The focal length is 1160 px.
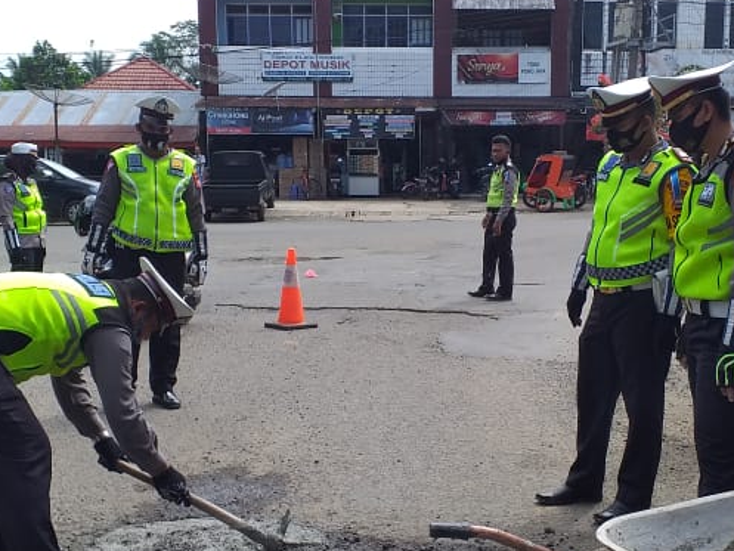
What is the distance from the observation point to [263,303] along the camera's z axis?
13.1 m

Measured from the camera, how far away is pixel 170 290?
15.0 ft

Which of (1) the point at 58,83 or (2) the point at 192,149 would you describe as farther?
(1) the point at 58,83

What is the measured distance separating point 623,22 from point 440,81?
35.2 feet

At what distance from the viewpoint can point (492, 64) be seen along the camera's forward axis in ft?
133

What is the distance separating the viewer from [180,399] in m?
8.17

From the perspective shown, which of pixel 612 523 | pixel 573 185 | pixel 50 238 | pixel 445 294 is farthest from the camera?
pixel 573 185

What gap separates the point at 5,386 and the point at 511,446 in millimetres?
3413

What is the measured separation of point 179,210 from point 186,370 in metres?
1.76

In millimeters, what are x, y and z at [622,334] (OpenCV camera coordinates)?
(1186, 275, 5331)

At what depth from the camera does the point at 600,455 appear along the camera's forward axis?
560cm

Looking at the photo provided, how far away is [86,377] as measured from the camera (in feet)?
27.3

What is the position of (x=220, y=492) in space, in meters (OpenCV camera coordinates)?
(-0.75, 1.12, 5.93)

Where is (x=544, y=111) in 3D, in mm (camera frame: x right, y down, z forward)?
(6191, -5703, 40556)

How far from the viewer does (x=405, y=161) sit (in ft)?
136

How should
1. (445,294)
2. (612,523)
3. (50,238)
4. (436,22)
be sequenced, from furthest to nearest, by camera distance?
(436,22) > (50,238) > (445,294) > (612,523)

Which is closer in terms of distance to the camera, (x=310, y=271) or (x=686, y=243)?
(x=686, y=243)

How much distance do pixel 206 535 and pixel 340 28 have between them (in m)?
37.0

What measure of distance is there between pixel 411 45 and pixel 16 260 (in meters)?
29.1

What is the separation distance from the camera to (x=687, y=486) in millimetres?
6047

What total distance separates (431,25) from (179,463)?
35566 millimetres

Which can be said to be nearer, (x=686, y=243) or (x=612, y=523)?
(x=612, y=523)

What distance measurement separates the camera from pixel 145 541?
5.09m
